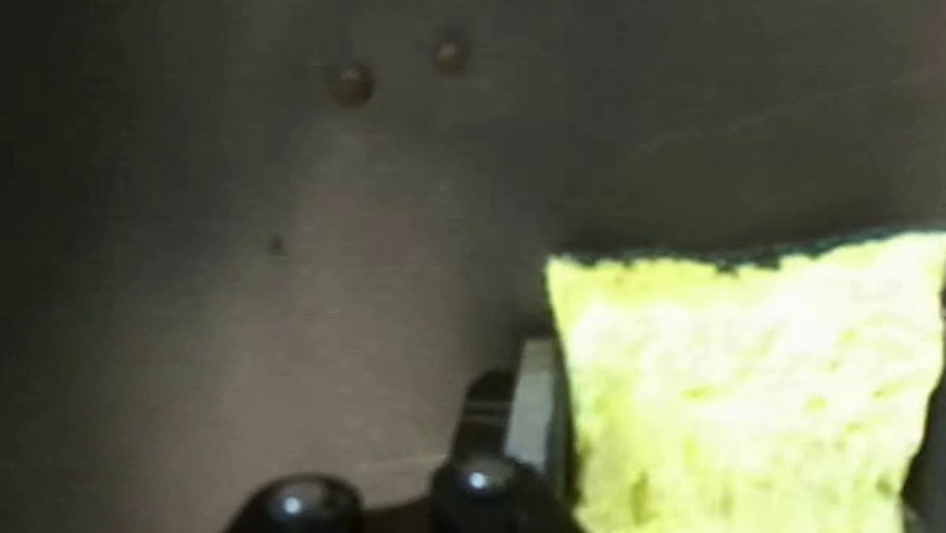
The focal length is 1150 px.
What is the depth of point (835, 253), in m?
0.15
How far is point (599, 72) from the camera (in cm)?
14.7
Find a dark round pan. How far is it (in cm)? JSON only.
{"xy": [282, 18], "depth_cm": 14.2}
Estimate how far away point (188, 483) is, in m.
0.17
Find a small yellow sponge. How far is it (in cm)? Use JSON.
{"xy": [755, 367], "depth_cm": 14.7}
